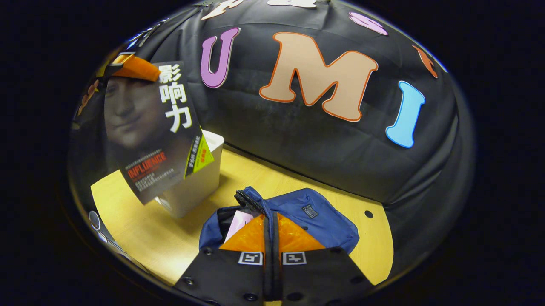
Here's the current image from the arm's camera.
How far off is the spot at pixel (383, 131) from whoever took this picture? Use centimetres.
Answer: The depth is 38 cm.
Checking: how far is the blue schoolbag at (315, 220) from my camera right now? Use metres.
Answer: Around 0.35 m.
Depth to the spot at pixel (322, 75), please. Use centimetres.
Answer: The depth is 34 cm.
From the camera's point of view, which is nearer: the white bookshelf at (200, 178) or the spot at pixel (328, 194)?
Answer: The closer one is the white bookshelf at (200, 178).
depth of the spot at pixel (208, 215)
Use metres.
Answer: That's 0.34 m.
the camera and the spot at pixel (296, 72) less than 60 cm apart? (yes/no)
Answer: yes
